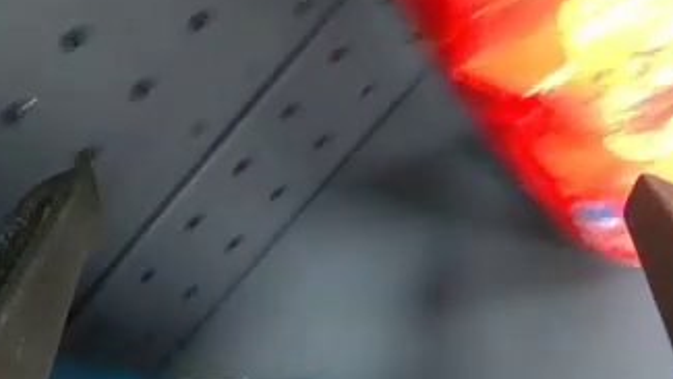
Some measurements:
Operator: From the surface at (363, 247), how far is the surface at (357, 272)? Roughly is fine.
Robot: Around 1 cm, point to point.
Operator: Need depth of the surface at (367, 245) from the camera. Roughly is fine.
Robot: Close to 24 cm.
Operator: The surface at (377, 185) is how far from the surface at (367, 245)? Roughly is fine.
Robot: Straight line: 2 cm.
Operator: Camera-to-surface at (417, 286) range? Roughly is fine.
Robot: It's about 23 cm away.
Operator: How far is the surface at (450, 375) from the surface at (417, 286)? Roughly is fine.
Robot: I get 3 cm.
